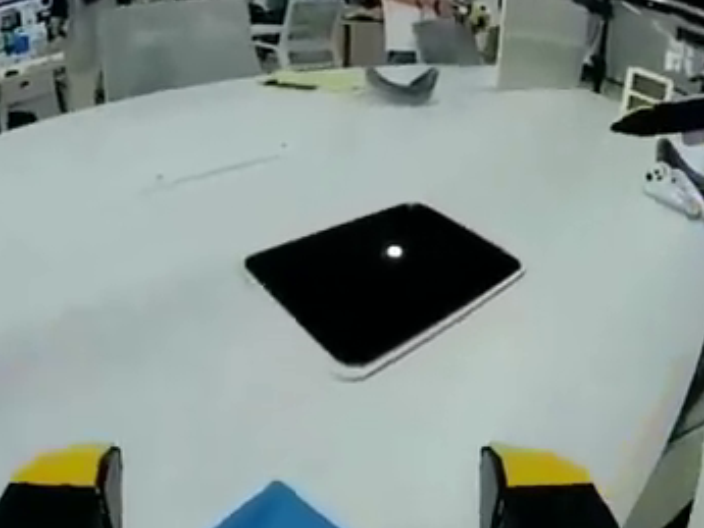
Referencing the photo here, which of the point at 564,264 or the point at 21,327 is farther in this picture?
the point at 564,264

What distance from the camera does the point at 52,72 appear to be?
196.6cm

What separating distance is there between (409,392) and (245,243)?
220 millimetres

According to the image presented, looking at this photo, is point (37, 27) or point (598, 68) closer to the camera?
point (598, 68)

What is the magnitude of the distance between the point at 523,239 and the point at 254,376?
1.090ft

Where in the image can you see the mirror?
[382, 284]

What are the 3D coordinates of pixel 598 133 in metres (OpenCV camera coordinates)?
(0.651, -0.328, 0.951)

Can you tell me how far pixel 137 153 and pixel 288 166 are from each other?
252 millimetres

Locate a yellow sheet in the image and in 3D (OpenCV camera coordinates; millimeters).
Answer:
[315, 80], at (-87, -490, 1077)

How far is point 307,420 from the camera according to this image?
25.5 centimetres

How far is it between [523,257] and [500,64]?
3.221ft

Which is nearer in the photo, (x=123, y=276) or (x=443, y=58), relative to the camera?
(x=123, y=276)

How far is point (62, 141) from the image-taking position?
0.663m

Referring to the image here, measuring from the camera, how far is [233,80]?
1074 millimetres

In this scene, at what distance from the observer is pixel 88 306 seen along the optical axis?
31.5 centimetres

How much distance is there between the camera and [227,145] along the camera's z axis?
2.094 ft

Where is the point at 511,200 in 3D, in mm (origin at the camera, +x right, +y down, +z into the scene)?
(212, -82, 540)

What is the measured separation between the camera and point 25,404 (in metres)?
0.224

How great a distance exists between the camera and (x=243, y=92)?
3.117 ft

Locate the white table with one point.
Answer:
[60,314]
